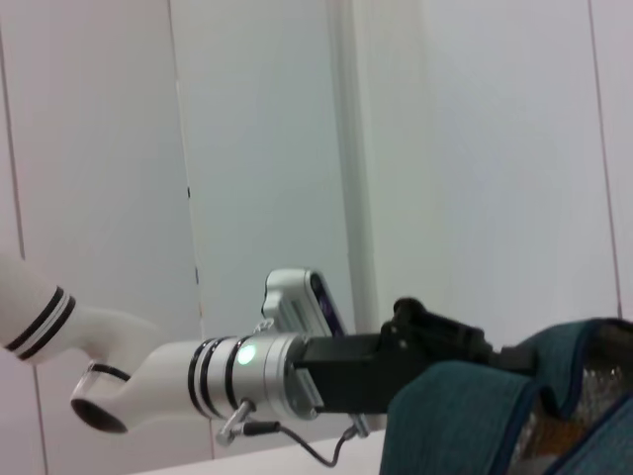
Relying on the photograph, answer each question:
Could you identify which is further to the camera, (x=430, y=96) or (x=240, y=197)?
(x=240, y=197)

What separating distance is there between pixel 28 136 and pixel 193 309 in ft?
1.51

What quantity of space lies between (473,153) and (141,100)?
0.70m

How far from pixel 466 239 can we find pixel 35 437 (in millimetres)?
940

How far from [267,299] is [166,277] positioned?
82.5 cm

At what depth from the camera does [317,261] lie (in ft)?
3.90

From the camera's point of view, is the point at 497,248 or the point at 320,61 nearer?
the point at 497,248

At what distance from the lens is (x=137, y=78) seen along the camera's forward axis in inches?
46.73

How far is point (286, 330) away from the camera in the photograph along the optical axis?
425 millimetres

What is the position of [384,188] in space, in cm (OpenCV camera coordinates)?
(11.1, -9.3, 108.8)

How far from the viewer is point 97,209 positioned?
119.6 cm

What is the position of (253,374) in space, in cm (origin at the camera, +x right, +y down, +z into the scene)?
(-4.1, 8.0, 35.3)

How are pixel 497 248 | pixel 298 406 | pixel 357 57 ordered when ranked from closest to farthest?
pixel 298 406
pixel 497 248
pixel 357 57

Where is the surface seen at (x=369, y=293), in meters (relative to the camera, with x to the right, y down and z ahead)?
(0.094, 0.109, 1.213)

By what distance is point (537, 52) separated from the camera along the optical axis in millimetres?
658

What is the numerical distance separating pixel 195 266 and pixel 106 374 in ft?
2.57

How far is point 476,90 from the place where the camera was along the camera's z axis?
0.78 meters

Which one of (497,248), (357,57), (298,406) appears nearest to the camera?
(298,406)

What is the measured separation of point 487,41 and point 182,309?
0.78m

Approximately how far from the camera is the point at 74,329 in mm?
421

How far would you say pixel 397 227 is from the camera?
1053mm

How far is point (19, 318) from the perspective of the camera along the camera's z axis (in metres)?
0.41
